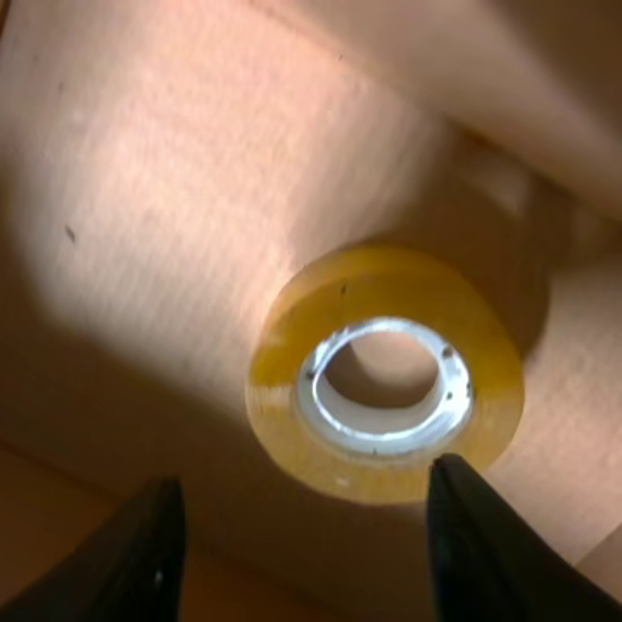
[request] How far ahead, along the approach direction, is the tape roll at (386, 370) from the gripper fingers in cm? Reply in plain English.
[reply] 4 centimeters more.
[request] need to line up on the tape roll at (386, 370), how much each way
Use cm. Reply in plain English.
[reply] The offset is 2 centimeters to the right and 0 centimeters up.
